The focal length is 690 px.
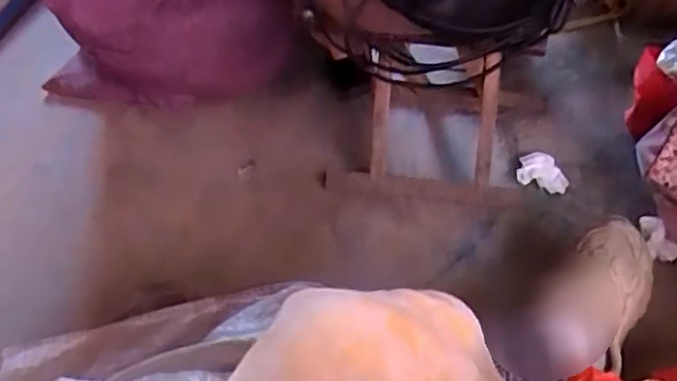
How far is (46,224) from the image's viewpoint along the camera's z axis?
1127 mm

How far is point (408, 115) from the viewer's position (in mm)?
1201

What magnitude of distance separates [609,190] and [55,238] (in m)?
0.850

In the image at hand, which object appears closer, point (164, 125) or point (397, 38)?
point (397, 38)

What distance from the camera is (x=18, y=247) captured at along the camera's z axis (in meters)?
1.092

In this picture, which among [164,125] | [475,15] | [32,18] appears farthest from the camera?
[32,18]

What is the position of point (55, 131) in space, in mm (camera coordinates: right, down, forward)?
(-527, -110, 1286)

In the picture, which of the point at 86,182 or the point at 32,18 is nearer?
the point at 86,182

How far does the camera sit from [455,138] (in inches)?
48.81

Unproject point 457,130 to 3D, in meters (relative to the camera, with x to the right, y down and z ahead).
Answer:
(0.212, -0.107, 1.227)

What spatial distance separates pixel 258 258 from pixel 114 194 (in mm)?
277

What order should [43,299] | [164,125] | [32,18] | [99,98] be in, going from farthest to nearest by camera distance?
[32,18] → [99,98] → [164,125] → [43,299]

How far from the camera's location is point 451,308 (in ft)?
1.795

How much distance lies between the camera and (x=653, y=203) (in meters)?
0.953

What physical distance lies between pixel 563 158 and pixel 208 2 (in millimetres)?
613

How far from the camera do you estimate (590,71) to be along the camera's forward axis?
134.4 centimetres

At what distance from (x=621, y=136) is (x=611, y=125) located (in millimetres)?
25

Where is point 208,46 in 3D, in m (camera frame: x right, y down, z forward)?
(-0.214, -0.237, 1.139)

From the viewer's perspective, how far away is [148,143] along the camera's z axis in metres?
1.149

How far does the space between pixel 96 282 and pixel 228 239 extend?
199 mm

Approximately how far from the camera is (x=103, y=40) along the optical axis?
3.617ft

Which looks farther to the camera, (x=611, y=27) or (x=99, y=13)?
(x=611, y=27)

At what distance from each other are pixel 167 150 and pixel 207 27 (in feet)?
0.677
